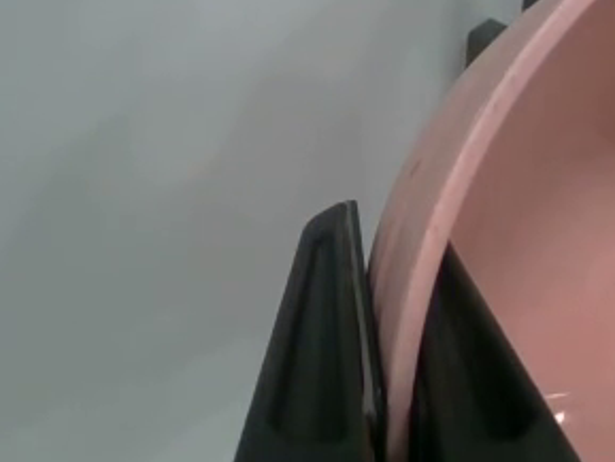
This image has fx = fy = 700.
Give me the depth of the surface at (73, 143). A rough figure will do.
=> It's about 159 millimeters away.
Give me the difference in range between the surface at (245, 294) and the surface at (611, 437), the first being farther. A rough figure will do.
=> The surface at (245, 294) is farther by 88 millimeters.
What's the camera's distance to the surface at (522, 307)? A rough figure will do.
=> It's 139 millimeters away.
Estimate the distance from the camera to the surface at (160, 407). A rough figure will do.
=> Somewhere near 241 millimeters.
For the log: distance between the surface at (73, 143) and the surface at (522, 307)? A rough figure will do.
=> About 104 millimeters apart.
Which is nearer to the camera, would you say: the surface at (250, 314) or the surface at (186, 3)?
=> The surface at (186, 3) is the nearer one.
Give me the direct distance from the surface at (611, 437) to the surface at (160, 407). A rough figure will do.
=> About 151 millimeters apart.
